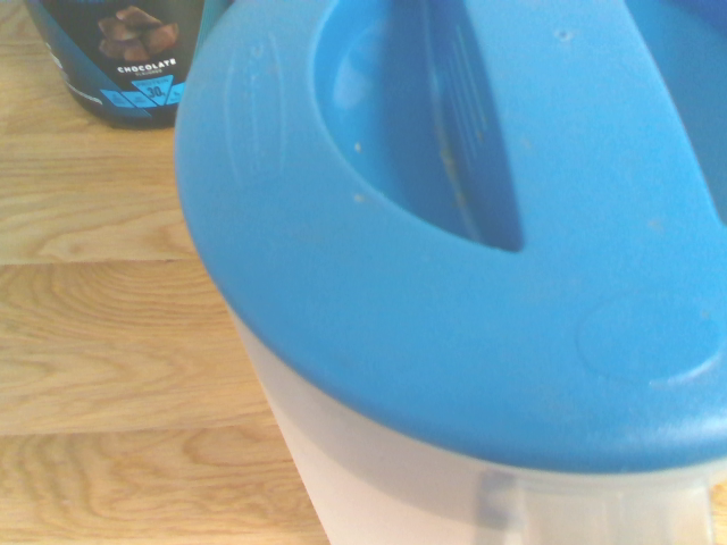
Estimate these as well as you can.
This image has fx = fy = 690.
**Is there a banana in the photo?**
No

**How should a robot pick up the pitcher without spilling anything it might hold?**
Grip it firmly by its handle or body and keep it upright, rather than lifting by the lid.

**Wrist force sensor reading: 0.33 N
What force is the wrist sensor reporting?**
0.33 N

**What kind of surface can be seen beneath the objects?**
A light wood-grain surface

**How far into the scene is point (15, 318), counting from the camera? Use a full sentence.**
From the viewpoint of this photo, point (15, 318) is 14.3 inches away.

